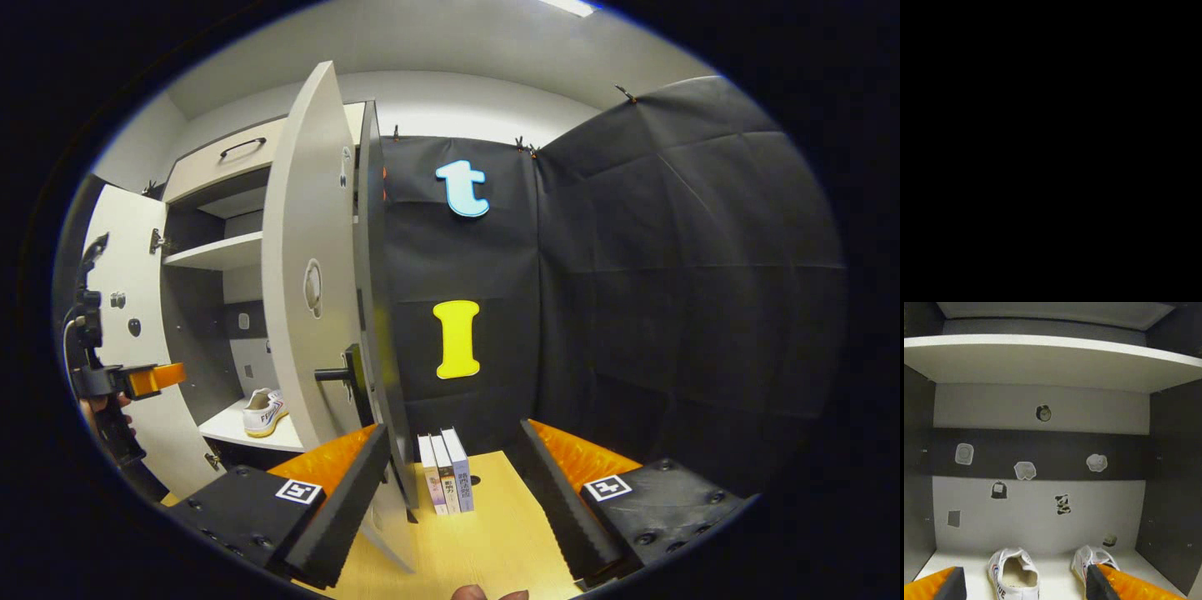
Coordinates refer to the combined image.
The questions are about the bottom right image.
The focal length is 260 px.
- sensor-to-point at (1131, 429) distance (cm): 58.6
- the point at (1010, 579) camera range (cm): 41.3
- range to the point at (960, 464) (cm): 55.0
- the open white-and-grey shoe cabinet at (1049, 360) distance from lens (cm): 39.1
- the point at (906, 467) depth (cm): 39.1
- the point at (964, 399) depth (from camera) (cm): 54.3
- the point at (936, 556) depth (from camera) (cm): 50.4
